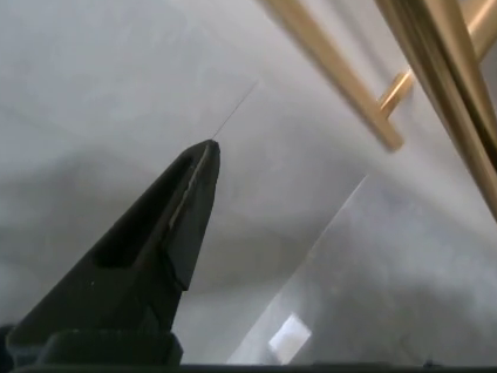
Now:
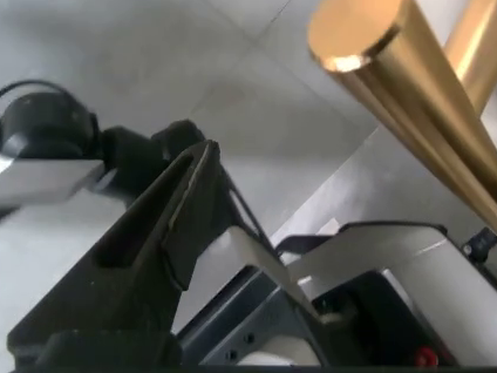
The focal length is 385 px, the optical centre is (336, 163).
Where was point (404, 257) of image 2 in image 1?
out of view
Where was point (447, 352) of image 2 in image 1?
out of view
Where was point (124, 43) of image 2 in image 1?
[29, 211]
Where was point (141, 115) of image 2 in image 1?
[53, 278]
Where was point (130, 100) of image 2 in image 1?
[39, 265]
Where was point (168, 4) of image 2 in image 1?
[77, 166]
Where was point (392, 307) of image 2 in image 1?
out of view
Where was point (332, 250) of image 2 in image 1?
out of view
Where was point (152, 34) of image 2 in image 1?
[61, 197]
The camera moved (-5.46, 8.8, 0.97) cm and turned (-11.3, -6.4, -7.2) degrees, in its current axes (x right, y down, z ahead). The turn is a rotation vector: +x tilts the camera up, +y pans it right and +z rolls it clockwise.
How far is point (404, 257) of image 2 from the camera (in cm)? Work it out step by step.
Match in image 1: out of view, so can't triangulate
Estimated depth ~ 60.0 cm
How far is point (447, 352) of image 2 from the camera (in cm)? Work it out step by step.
Match in image 1: out of view, so can't triangulate
Estimated depth ~ 52.6 cm
